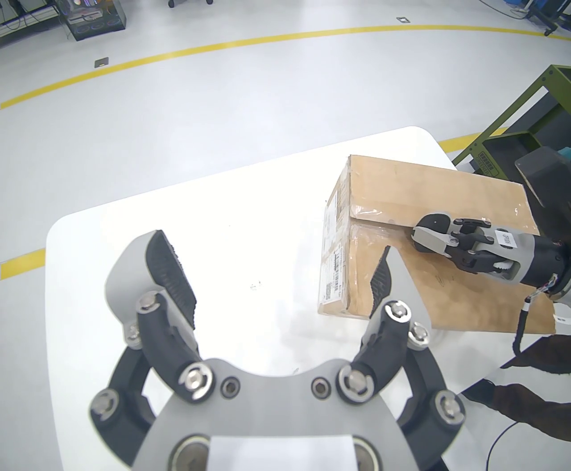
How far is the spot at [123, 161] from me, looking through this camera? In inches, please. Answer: Roughly 47.6 inches from the viewpoint.
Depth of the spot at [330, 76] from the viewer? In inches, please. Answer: It's about 62.4 inches away.
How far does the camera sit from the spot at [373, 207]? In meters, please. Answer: 0.298 meters or so.
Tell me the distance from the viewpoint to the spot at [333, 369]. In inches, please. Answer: Around 2.4 inches.
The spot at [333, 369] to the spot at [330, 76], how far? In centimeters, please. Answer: It comes to 202.0 centimeters.
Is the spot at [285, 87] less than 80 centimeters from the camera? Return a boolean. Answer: false
